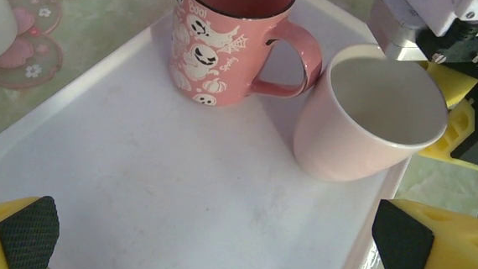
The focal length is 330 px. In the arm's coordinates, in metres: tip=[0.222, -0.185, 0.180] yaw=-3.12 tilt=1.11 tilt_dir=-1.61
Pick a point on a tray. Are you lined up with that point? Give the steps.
Tray: pixel (135, 175)
Where the gripper would land, going straight down: (183, 264)
Error right in the picture ≈ -0.042 m
Error up in the picture ≈ 0.062 m
Picture right, in the arm's axes = (cos(yaw), sin(yaw)) = (cos(-3.12), sin(-3.12)) = (-1.000, -0.022)
Picture up, in the arm's axes = (-sin(yaw), cos(yaw)) = (0.022, -1.000)
Move = error right · picture right + error up · picture up = -0.042 · (-1.000, -0.022) + 0.062 · (0.022, -1.000) = (0.043, -0.061) m
Target = tip + move = (0.222, -0.185) + (0.043, -0.061) = (0.265, -0.246) m
Length of the move = √(0.043² + (-0.061)²) = 0.075 m
Lined up (within 0.02 m)? 0.075 ≥ 0.02, so no
